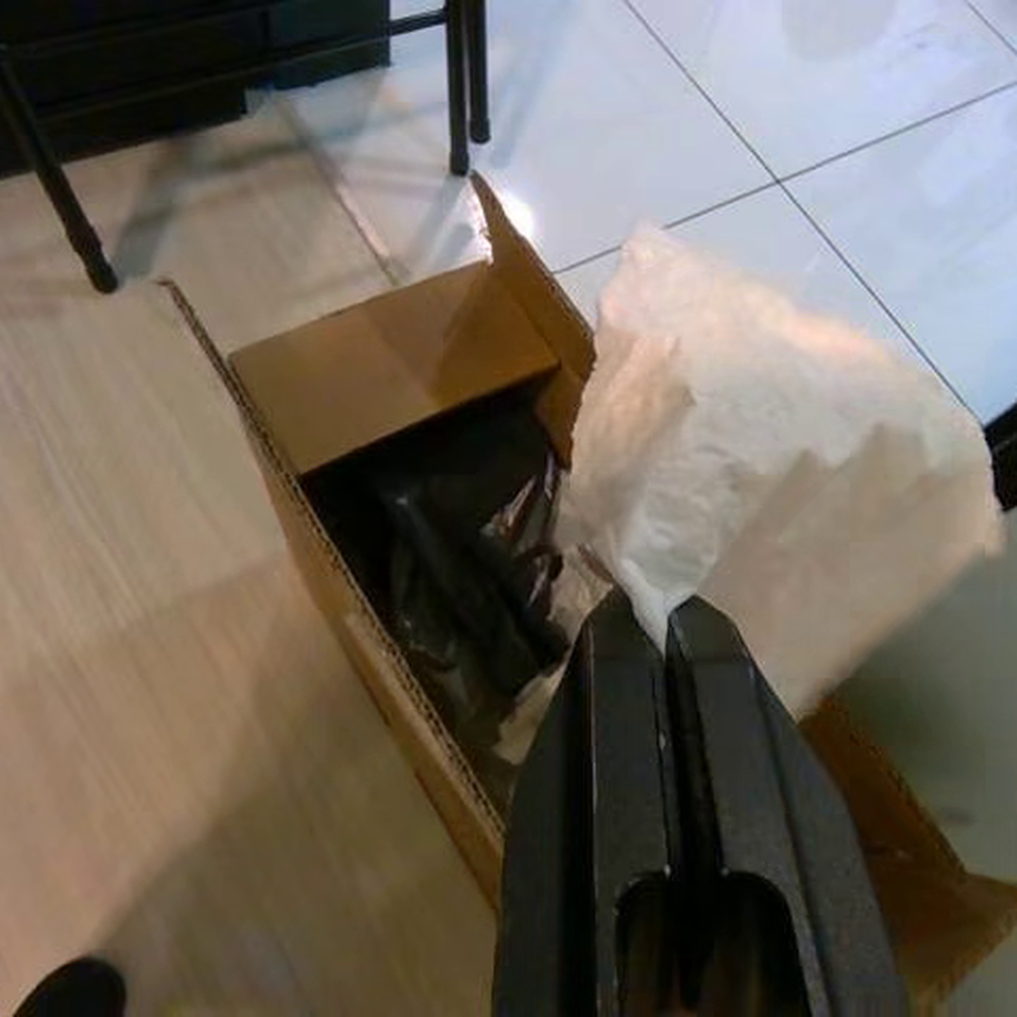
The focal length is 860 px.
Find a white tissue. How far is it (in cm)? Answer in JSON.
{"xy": [778, 471], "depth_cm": 10.8}
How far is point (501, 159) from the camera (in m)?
0.98
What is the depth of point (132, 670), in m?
0.70
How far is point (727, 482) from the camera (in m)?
0.10
